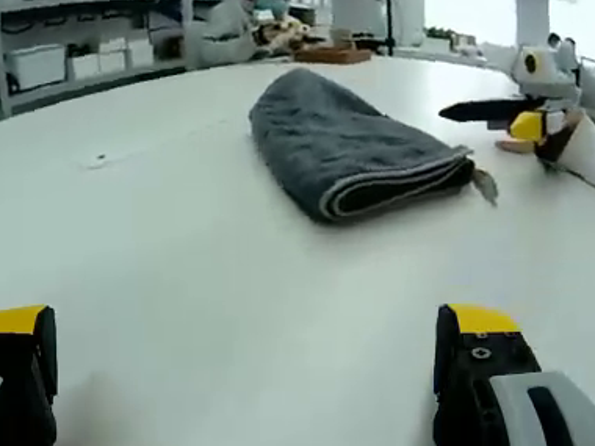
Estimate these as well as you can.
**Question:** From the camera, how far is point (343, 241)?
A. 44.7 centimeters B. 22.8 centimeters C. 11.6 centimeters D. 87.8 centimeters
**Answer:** B

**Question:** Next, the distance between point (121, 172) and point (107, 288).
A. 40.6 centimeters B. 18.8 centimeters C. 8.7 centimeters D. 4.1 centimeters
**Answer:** B

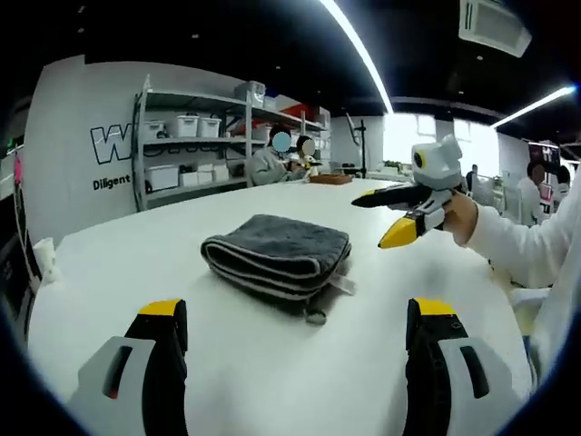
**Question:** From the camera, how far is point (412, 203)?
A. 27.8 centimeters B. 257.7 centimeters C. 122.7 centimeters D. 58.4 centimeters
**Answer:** A

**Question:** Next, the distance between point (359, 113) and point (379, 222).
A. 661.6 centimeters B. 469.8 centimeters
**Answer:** A

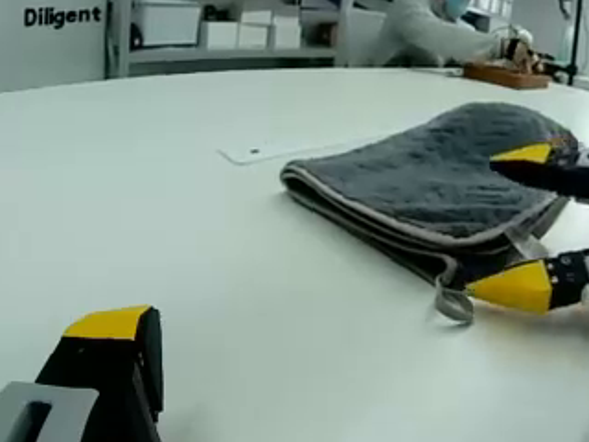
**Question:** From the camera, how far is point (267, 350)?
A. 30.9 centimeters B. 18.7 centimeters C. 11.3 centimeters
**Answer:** B

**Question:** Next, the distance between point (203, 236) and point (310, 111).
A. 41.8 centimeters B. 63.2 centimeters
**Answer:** A

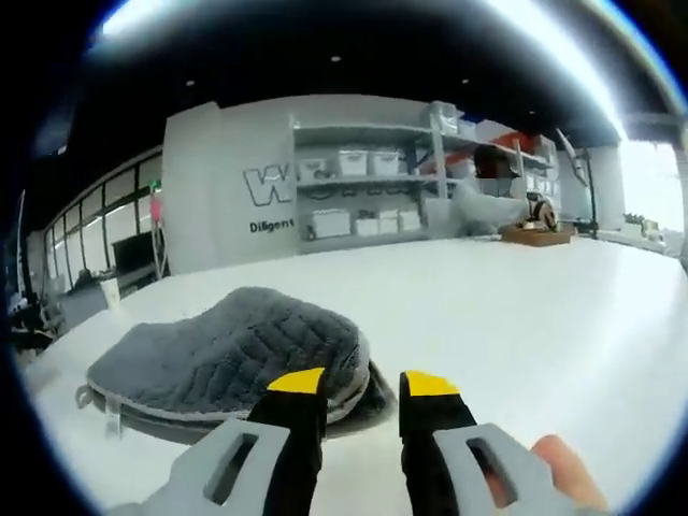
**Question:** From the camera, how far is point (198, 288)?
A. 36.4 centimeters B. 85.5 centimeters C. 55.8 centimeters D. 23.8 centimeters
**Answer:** C

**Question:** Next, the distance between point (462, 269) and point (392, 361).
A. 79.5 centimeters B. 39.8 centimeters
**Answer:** B

